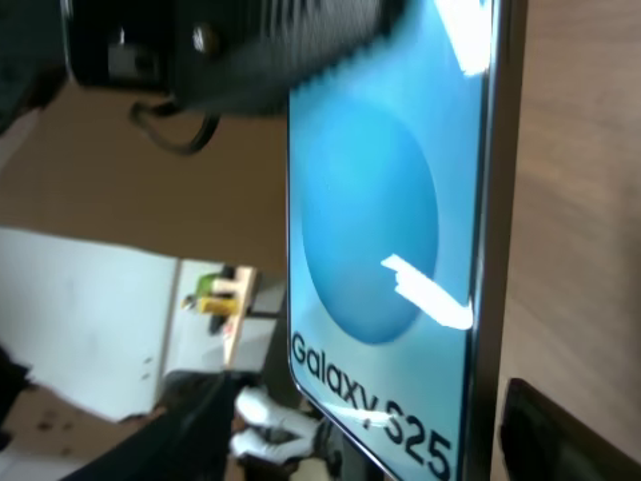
Estimate how much forward motion is left before the fingertips draw level with the phone seen at (391, 173). Answer in a sentence. It's 0.005 metres.
In the wrist camera image, what side-to-side and up-down translation aligns the tool tip with the phone seen at (391, 173)? Answer in a sentence. The offset is 0.004 metres to the right and 0.049 metres up.
